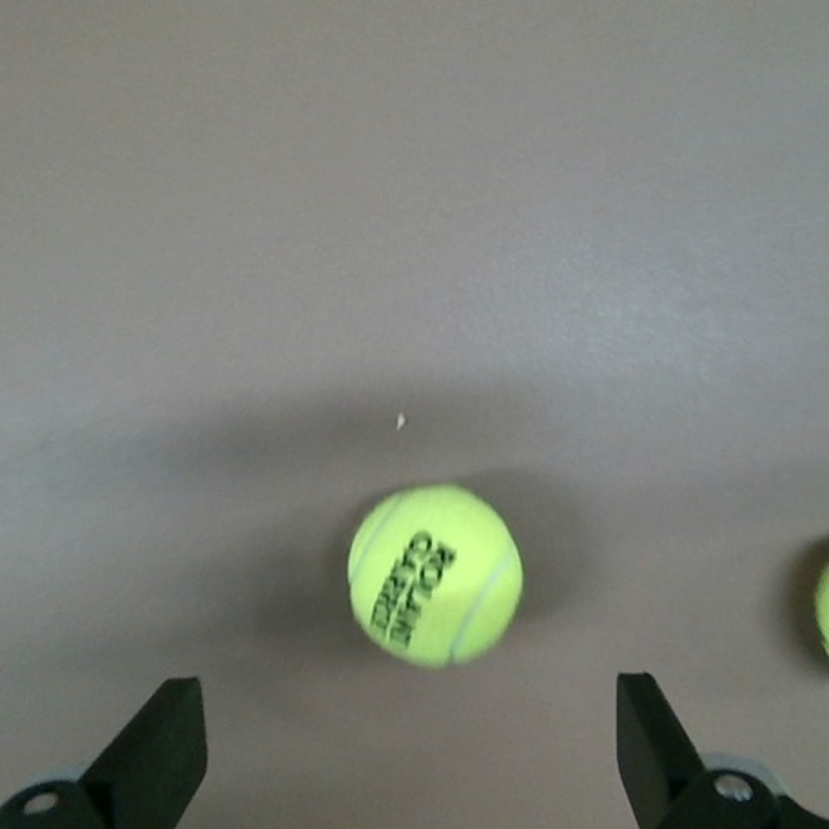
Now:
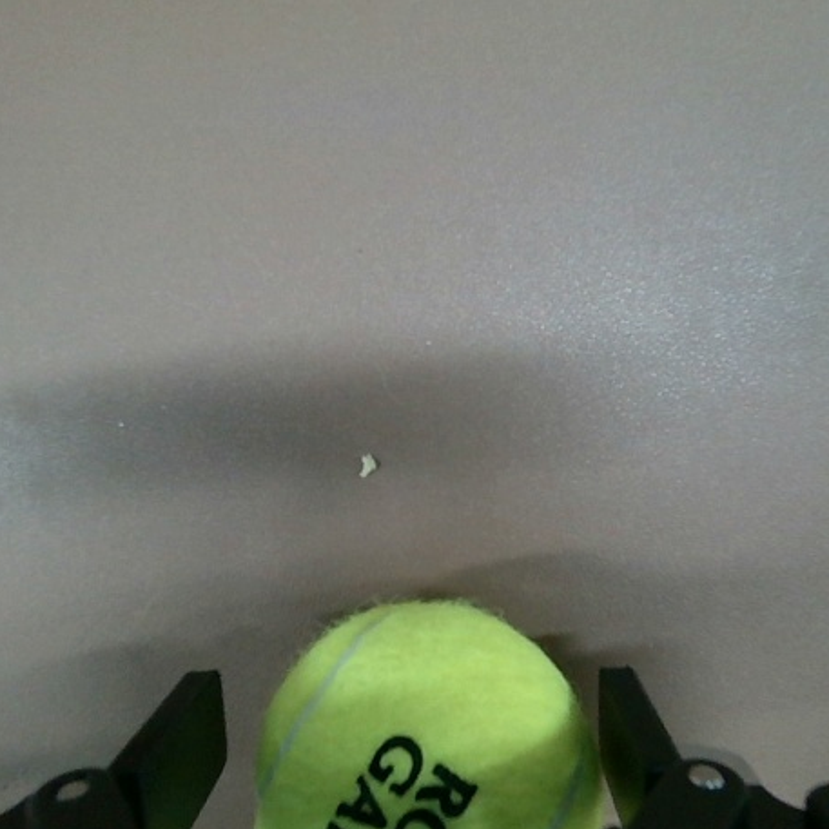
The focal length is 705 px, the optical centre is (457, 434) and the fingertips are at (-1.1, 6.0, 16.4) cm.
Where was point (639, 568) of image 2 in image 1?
[559, 479]
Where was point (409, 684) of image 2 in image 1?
[427, 519]
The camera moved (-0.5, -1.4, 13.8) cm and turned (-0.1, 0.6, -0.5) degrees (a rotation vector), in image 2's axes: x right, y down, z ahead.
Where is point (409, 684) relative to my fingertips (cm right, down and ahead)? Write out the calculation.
Same point in image 1: (427, 519)
Lens distortion: small
Corrected for the turn = (427, 519) rotated by (0.1, -0.6, 0.5) degrees = (419, 517)
Shift in y = 517 − 684 = -167 px
Pixels from centre = 517 − 434 = 83 px
Depth = (focal length × move down − pixels from centre × move ahead) ÷ shift = (705 × (-1.4) − 83 × 13.8) ÷ (-167) = (-987 − 1145.4) ÷ (-167) = -2132.4 ÷ (-167) = 12.8 cm
Right of the camera = (x − centre x) × depth ÷ focal length = (409 − 457) × 12.8 ÷ 705 = -0.9 cm
Down from the camera = (y − centre y) × depth ÷ focal length = (684 − 434) × 12.8 ÷ 705 = 4.5 cm
From the fingertips = (right, down, depth) − fingertips = (-0.9, 4.5, 12.8) − (-1.1, 6.0, 16.4) = (0.2, -1.5, -3.6) cm
Between the fingers? no
